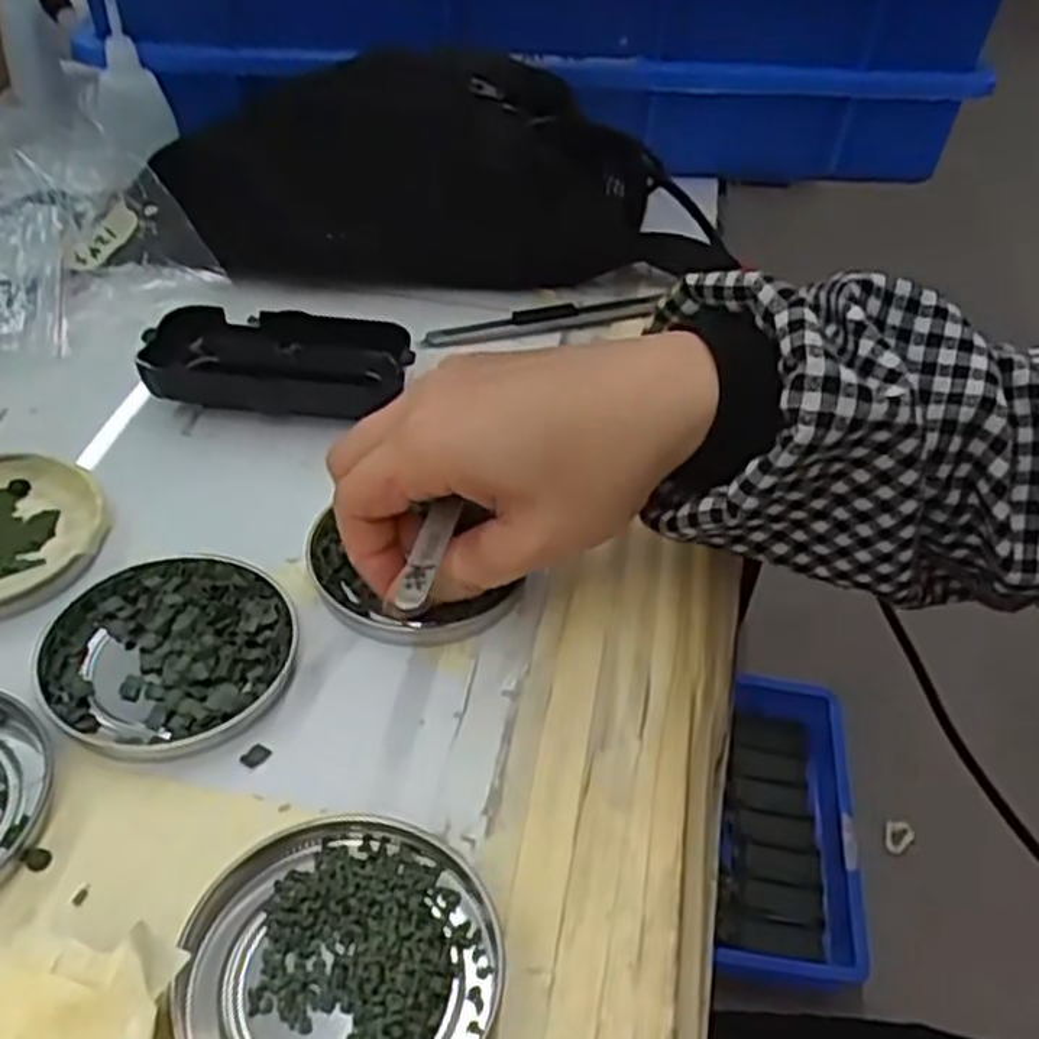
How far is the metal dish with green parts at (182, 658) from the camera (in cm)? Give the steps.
Edge pixels: (35, 657), (296, 657)
True size ≈ 8.5 cm
Size in the image = 296 - 35 = 261 px
Focal length ≈ 970 px
Depth = focal length * true size / size in the image = 970 * 8.5 / 261 = 31.6 cm
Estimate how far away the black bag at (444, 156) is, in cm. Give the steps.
Edge pixels: (151, 171), (666, 171)
True size ≈ 26.2 cm
Size in the image = 666 - 151 = 515 px
Depth = focal length * true size / size in the image = 970 * 26.2 / 515 = 49.3 cm
